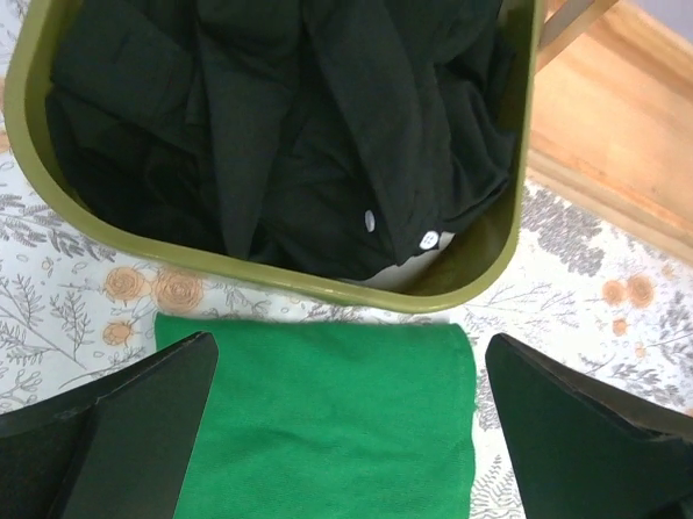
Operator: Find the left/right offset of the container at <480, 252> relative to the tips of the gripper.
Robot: Right by 80 millimetres
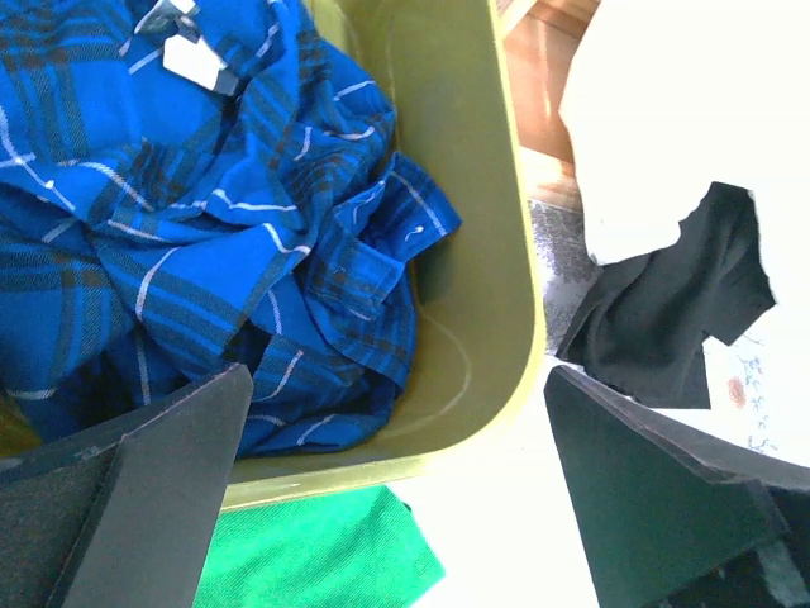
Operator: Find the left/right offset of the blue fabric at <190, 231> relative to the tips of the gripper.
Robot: Left by 94 millimetres
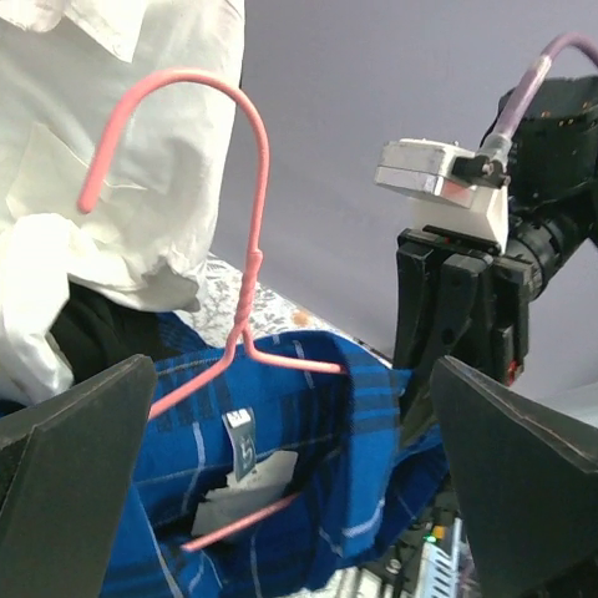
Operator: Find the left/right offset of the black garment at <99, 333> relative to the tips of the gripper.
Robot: Left by 178 millimetres
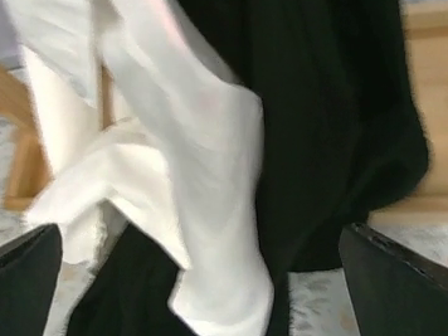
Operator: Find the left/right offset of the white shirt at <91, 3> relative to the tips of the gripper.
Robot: Left by 42 millimetres
